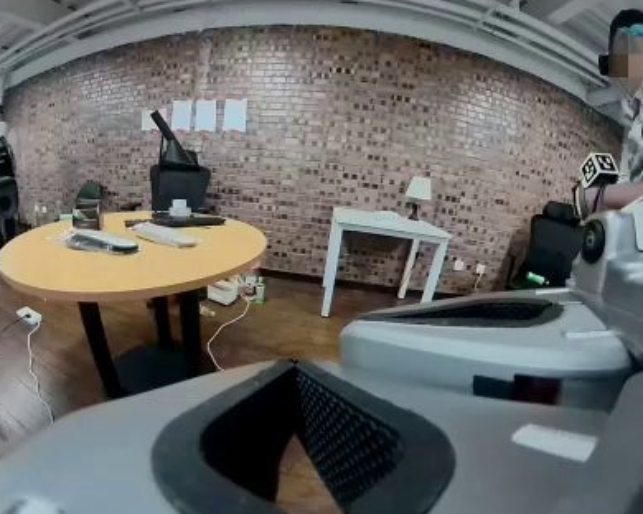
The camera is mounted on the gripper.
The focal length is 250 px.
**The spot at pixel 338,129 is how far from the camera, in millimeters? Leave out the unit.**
2020

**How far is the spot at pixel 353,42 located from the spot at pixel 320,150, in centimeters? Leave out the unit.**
105.5

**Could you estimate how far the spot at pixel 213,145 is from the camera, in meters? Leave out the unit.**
2.051

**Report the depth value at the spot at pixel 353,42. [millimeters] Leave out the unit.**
1771

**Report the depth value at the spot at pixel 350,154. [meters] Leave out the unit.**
2.085

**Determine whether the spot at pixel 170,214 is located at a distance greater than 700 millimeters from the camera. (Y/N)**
Y.

